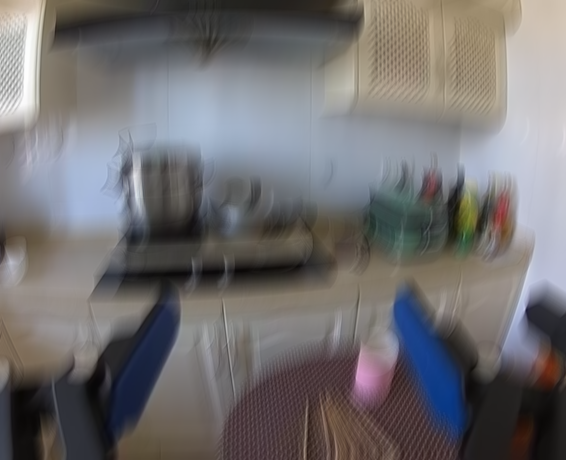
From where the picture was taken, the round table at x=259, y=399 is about 0.645 m away.
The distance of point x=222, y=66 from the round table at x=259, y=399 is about 1.180 m.
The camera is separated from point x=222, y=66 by 1.210 m.
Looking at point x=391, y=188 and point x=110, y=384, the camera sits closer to point x=110, y=384.
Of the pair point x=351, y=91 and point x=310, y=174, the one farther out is point x=310, y=174.
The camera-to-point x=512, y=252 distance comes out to 1.108 m.
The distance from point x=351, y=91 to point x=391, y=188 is 0.521 m.
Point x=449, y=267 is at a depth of 1.038 m.
